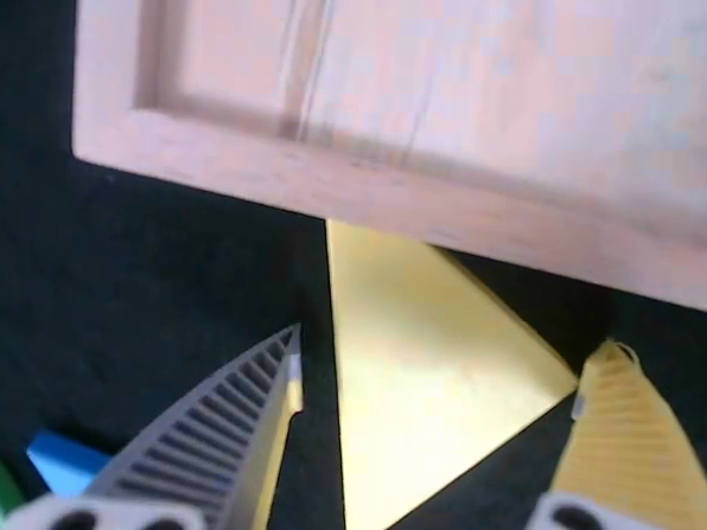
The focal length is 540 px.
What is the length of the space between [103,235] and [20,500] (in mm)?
80

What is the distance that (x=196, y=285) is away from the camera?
11.6 centimetres

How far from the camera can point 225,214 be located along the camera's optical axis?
109 mm

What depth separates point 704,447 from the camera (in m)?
0.125

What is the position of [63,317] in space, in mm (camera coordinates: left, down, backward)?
(65, 12, -120)

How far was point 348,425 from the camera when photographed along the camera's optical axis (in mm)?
126

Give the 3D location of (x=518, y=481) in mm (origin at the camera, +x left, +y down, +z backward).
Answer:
(-39, 52, -132)

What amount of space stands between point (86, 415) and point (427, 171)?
10.1 cm

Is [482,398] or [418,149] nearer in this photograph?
[418,149]

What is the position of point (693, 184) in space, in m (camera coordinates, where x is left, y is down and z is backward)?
(-0.061, -0.015, -0.100)

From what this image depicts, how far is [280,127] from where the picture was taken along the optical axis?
9.9 cm

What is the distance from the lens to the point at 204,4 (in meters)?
0.091

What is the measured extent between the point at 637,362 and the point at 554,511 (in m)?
0.058

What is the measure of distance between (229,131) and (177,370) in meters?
0.059

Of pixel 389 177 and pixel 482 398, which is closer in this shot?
pixel 389 177

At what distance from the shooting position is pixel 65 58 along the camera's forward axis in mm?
98

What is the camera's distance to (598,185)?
101 millimetres

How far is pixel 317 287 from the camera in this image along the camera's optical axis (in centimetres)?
11.4

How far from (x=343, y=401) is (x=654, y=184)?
0.252 feet

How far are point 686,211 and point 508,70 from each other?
42 millimetres
